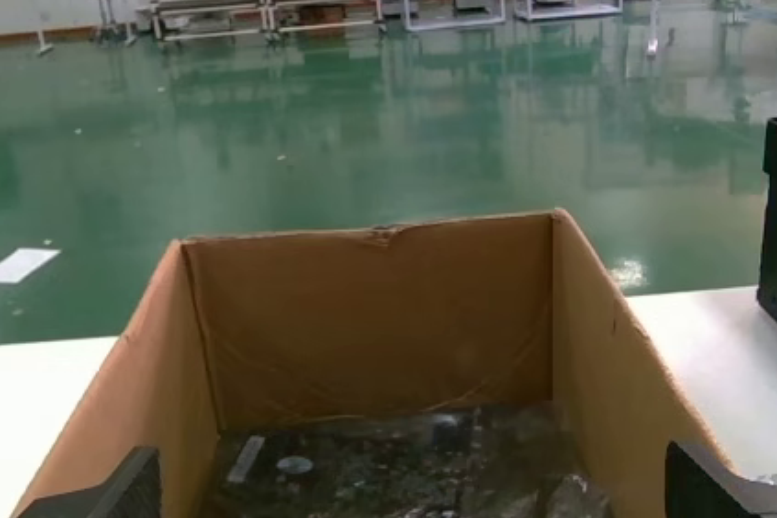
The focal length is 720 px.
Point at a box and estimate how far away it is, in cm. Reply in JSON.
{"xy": [256, 331], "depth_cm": 46.4}
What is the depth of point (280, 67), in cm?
556.7
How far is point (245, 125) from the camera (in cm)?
424.4
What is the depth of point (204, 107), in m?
4.675
